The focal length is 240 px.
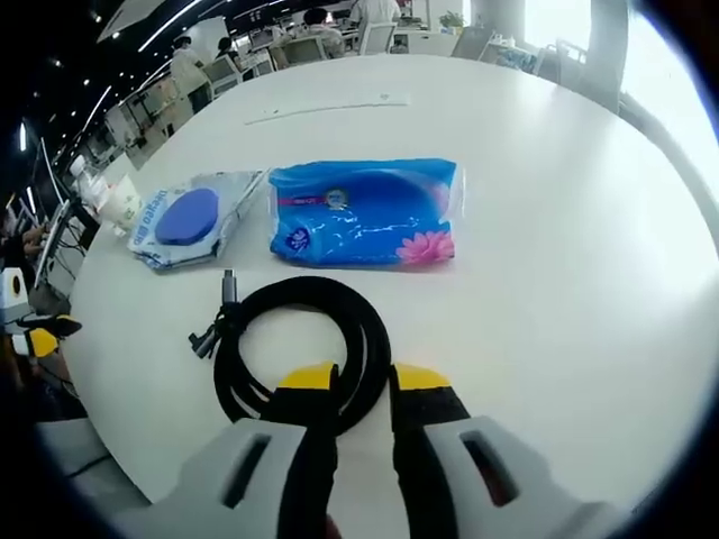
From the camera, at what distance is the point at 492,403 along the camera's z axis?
104mm

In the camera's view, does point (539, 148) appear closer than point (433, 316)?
No

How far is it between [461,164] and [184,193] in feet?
1.057

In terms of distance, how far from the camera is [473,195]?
185 mm

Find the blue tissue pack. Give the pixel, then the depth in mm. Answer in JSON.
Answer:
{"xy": [363, 213], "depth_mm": 164}

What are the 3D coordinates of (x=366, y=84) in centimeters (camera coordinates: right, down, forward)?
(0.4, -36.4, 38.1)

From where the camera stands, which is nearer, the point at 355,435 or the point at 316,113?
the point at 355,435

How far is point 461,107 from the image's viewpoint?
289mm

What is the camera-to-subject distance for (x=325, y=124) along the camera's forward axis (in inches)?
11.43

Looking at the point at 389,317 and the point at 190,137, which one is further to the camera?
the point at 190,137

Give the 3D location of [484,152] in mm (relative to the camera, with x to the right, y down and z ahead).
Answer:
(133, -125, 219)

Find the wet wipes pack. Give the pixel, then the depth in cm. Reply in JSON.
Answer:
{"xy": [187, 221], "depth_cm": 20.0}

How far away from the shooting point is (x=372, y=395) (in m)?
0.114

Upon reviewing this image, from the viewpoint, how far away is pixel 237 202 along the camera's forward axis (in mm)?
192

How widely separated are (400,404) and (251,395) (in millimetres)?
98

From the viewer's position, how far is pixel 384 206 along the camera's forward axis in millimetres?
162

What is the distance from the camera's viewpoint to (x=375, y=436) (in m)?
0.104

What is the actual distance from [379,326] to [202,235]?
0.187m

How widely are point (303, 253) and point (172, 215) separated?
200 mm
